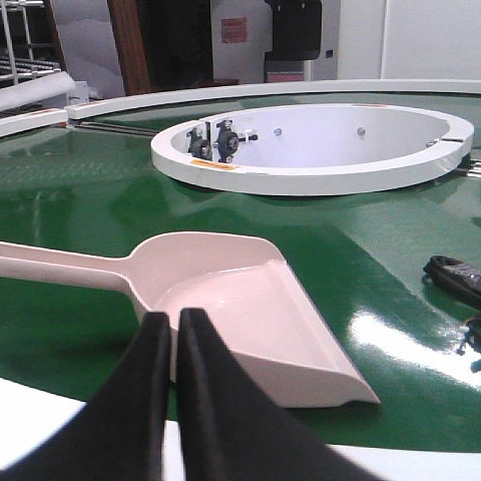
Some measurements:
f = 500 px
Query: how much further forward from fingertips to the dustpan near (216,302)
Roughly is fine.
Result: 11 in
Query: What lateral offset separates the dustpan near (216,302) from the gripper's fingertips? Roughly is fine.
Result: 2 in to the right
